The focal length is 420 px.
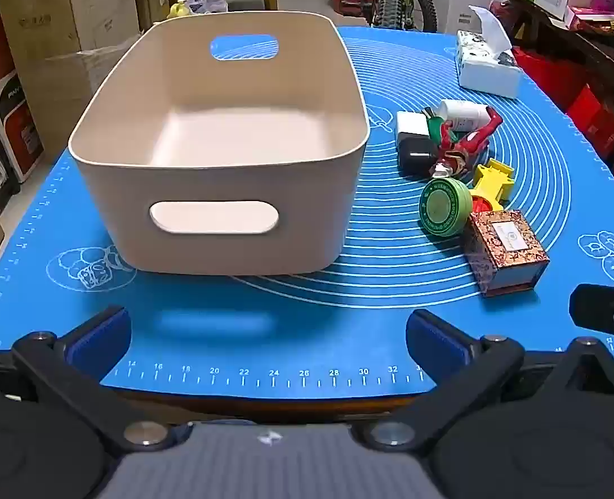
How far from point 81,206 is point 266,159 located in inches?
7.52

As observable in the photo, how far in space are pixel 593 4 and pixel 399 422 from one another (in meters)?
1.246

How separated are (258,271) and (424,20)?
154.8 cm

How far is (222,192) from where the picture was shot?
0.239 meters

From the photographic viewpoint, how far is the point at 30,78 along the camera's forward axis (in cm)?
90.1

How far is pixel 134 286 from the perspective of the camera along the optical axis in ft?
1.009

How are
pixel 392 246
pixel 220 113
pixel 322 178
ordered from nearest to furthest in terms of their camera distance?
pixel 322 178, pixel 392 246, pixel 220 113

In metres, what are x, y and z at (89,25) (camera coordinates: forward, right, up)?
(0.861, -0.552, 0.567)

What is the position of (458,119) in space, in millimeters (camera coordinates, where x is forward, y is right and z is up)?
(445, 177, 145)

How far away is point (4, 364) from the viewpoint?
0.246ft

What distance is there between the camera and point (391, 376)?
267 mm

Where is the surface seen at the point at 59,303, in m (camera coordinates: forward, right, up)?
(0.290, -0.193, -0.046)

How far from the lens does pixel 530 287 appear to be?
1.027ft

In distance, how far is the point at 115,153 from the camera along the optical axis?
324 mm

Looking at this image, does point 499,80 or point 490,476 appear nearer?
point 490,476

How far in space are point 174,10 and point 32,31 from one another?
86.4 centimetres

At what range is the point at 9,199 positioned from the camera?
1.010 m

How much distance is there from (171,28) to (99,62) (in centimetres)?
71.8

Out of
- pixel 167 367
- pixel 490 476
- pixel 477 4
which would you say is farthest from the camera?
pixel 477 4

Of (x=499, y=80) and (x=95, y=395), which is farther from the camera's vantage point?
(x=499, y=80)

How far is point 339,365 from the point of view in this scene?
272 millimetres

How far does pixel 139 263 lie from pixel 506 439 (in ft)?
0.951

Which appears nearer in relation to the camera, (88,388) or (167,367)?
(88,388)
